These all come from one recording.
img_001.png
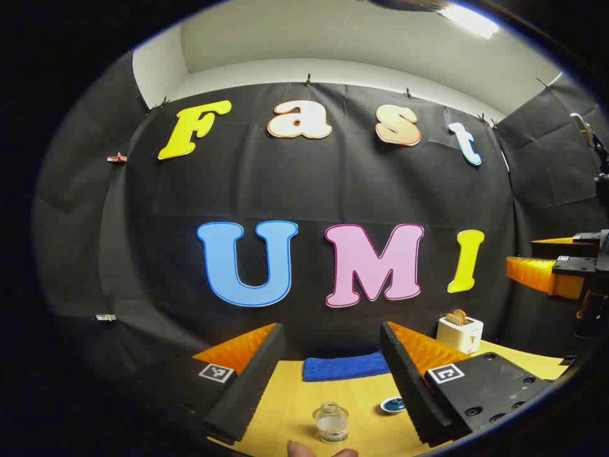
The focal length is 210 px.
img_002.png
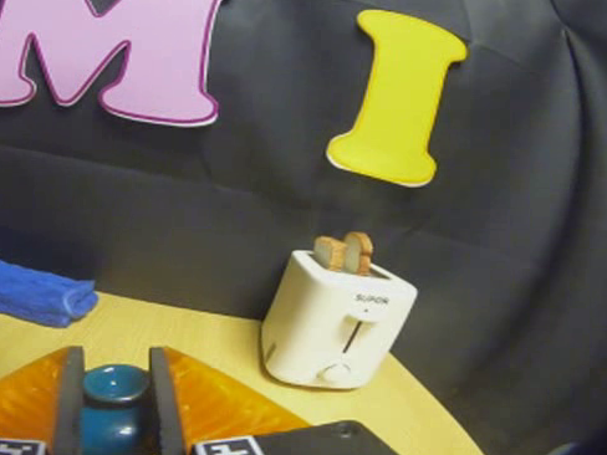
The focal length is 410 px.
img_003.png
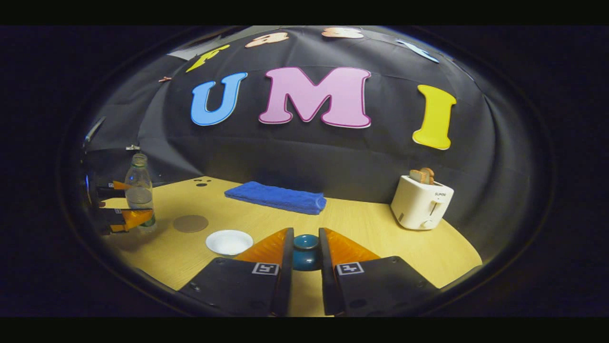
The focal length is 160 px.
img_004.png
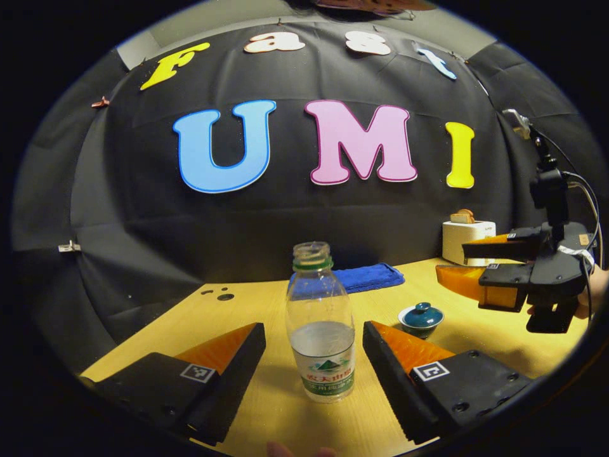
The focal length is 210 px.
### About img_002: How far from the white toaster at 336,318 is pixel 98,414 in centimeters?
Approx. 31.3 centimetres.

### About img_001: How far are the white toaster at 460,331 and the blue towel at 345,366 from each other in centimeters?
Approx. 45.2 centimetres.

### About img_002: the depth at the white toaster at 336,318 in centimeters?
Approx. 39.6 centimetres.

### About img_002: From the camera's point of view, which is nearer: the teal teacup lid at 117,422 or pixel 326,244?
The teal teacup lid at 117,422.

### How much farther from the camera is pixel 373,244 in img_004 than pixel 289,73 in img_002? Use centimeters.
9.5 centimetres.

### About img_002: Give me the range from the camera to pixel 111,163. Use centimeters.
Approx. 49.0 centimetres.

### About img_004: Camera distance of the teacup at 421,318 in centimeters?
Approx. 24.5 centimetres.

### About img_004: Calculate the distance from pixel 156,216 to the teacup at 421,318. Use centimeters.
Approx. 75.8 centimetres.

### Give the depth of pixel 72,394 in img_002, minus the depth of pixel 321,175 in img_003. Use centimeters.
-46.3 centimetres.

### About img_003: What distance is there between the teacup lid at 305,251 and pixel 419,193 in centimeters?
Approx. 34.9 centimetres.

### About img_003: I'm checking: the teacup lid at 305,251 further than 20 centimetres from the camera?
No.

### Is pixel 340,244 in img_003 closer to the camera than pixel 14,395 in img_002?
No.

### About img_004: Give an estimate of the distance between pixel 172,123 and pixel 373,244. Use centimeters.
Approx. 80.0 centimetres.

